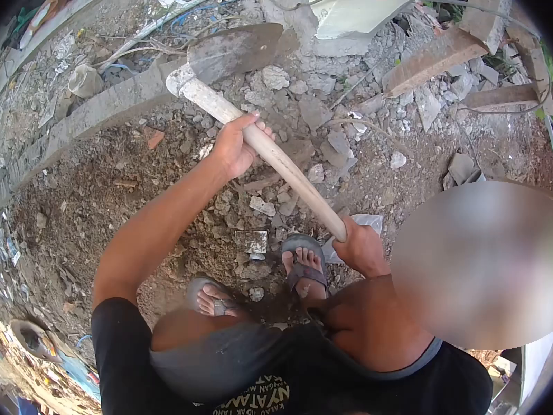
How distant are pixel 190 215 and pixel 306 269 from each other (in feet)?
1.151

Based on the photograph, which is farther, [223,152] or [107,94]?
[107,94]

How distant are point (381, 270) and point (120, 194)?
704 mm

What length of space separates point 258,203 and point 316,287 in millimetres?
276

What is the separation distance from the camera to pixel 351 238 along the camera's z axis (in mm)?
387

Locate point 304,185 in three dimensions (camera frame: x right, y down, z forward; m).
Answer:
(0.049, -0.039, 0.375)

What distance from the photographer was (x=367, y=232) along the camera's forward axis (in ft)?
1.260

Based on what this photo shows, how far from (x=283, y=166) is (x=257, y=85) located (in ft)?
0.911

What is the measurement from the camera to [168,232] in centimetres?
27.9

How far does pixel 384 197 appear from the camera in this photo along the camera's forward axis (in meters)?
0.582

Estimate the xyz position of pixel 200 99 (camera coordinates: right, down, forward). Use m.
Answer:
(-0.139, -0.201, 0.339)

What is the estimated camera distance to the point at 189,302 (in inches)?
20.60

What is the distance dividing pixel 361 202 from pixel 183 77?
0.545 meters

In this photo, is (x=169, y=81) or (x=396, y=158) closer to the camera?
(x=169, y=81)

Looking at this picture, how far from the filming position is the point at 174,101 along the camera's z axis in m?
0.525

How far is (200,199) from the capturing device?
0.317 m

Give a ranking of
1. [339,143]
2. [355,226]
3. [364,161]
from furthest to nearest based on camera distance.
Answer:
[364,161]
[339,143]
[355,226]

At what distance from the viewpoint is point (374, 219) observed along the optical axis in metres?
0.555

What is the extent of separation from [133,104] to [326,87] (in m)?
0.552

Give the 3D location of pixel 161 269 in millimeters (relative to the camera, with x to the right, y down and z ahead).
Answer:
(-330, 179, 531)

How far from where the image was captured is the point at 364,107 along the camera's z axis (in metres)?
0.500

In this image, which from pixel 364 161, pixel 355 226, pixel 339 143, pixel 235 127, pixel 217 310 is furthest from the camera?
pixel 364 161

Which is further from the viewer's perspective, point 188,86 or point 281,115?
point 281,115
